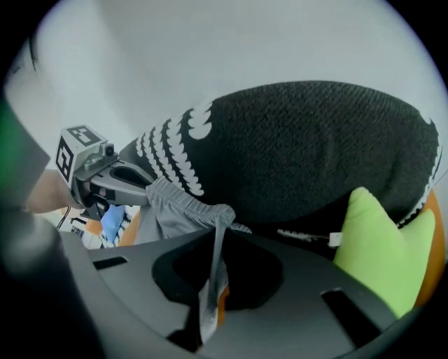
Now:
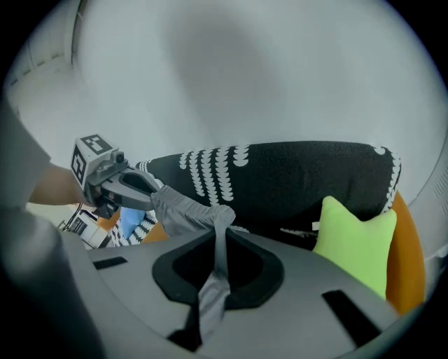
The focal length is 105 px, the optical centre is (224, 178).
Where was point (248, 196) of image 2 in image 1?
[224, 189]
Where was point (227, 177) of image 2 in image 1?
[187, 160]
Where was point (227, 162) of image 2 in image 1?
[181, 135]
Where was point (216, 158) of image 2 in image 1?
[168, 133]
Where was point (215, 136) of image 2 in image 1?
[165, 99]
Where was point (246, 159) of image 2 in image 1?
[209, 124]
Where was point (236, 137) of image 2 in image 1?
[194, 91]
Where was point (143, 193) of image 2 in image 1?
moved
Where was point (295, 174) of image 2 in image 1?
[309, 145]
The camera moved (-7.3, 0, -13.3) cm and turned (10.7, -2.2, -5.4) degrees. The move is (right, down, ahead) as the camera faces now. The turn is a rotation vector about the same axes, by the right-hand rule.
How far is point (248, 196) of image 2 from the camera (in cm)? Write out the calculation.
In image 1: (224, 189)
Lens distortion: small
Without the rotation = (224, 189) rotated by (-10.7, 2.2, 5.4) degrees = (226, 210)
Parallax in x = 226 - 248 = -22 px
Pixels from centre = 226 - 224 = 2 px
Depth = (focal length * move right - pixels from centre * move ahead) / parallax = (105 * (-7.3) - 2 * (-13.3)) / (-22) = (-766.5 - (-26.6)) / (-22) = -739.9 / (-22) = 33.6 cm
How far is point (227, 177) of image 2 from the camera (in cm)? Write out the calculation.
In image 1: (187, 160)
Lens distortion: small
Without the rotation = (187, 160) rotated by (-10.7, 2.2, 5.4) degrees = (193, 177)
Parallax in x = 193 - 227 = -34 px
Pixels from centre = 193 - 224 = -31 px
Depth = (focal length * move right - pixels from centre * move ahead) / parallax = (105 * (-7.3) - (-31) * (-13.3)) / (-34) = (-766.5 - 412.3) / (-34) = -1178.8 / (-34) = 34.7 cm
